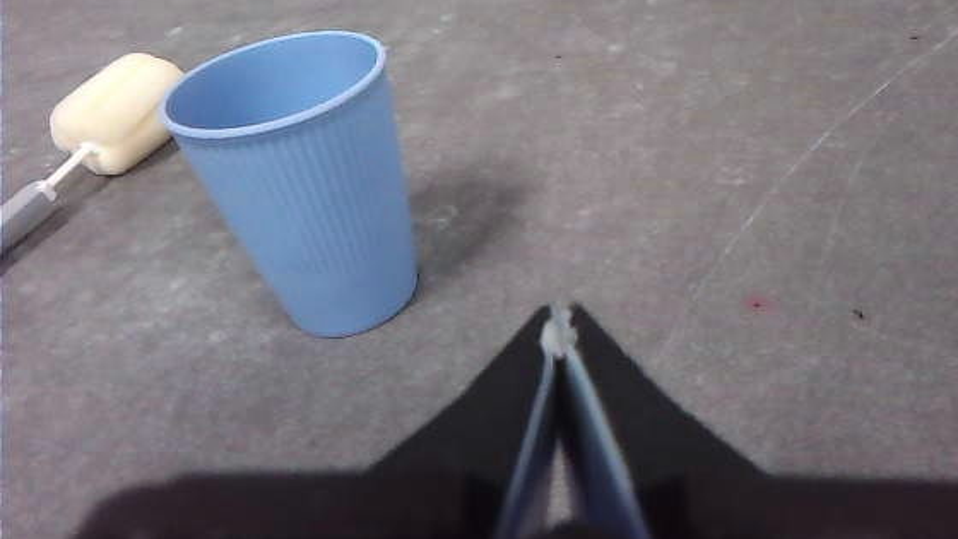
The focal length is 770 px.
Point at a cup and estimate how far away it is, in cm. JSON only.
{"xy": [283, 122], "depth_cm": 25.2}
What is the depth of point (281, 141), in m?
0.254
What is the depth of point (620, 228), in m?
0.358
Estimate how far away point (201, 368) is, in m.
0.318
